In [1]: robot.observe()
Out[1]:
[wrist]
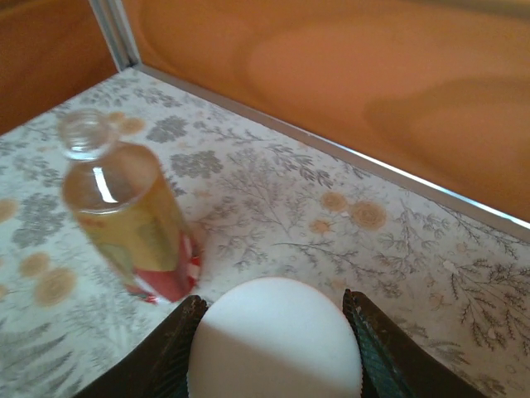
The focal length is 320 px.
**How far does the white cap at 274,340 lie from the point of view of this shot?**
8 cm

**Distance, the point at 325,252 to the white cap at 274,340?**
25 cm

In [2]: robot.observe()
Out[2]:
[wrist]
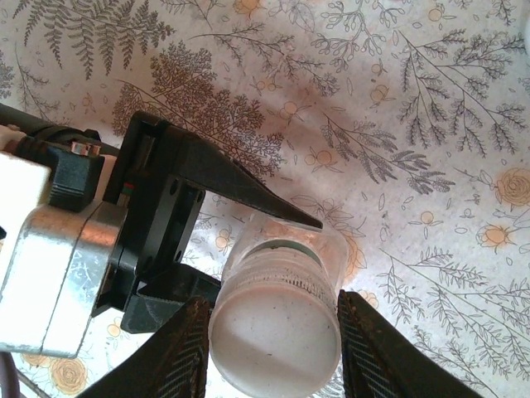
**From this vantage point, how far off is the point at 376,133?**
24 cm

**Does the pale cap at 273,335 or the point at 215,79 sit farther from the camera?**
the point at 215,79

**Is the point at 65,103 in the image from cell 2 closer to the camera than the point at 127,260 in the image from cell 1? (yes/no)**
no

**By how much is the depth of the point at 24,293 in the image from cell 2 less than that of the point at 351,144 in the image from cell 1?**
36 cm

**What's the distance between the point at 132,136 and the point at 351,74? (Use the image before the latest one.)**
31 cm

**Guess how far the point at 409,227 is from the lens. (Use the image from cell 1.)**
34 cm

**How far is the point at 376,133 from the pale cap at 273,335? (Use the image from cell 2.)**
19 cm

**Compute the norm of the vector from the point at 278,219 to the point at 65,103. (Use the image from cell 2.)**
24 cm

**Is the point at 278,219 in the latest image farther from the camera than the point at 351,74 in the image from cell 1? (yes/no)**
no

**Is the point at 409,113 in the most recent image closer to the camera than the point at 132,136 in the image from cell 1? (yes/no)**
yes

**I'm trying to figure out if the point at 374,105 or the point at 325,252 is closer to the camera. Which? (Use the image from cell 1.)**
the point at 325,252

